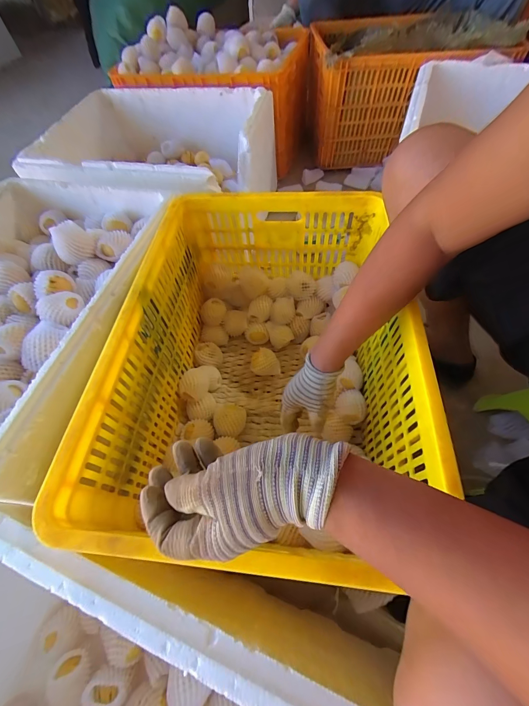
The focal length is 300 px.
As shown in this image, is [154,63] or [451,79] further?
[154,63]

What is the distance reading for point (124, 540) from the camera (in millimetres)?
280

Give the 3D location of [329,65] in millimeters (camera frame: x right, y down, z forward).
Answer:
(199, -874, 897)

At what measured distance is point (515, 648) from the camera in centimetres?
13.8

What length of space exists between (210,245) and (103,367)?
413mm

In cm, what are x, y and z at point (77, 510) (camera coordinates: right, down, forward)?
(-20.8, 17.4, 32.8)

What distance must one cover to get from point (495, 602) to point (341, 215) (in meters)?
0.60

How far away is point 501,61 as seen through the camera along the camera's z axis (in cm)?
84.6

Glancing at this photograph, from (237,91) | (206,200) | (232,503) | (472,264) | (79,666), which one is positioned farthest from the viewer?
(237,91)

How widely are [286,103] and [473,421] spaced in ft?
3.70

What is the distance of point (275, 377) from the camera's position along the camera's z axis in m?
0.69

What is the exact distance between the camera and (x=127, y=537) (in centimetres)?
28.1

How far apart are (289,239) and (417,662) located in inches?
25.08

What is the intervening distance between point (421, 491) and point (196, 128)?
124.6 centimetres

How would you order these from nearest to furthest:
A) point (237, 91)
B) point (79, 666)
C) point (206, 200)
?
point (79, 666) < point (206, 200) < point (237, 91)

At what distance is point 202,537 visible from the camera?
0.20m

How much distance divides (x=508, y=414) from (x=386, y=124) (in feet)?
3.40

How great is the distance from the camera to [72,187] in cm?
64.5

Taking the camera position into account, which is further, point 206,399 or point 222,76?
point 222,76

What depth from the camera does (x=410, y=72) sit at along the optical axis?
0.92m

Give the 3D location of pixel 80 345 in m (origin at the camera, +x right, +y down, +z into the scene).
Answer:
(-0.264, -0.011, 0.423)

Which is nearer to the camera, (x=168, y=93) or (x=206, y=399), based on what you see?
(x=206, y=399)

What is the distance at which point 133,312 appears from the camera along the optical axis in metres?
0.44
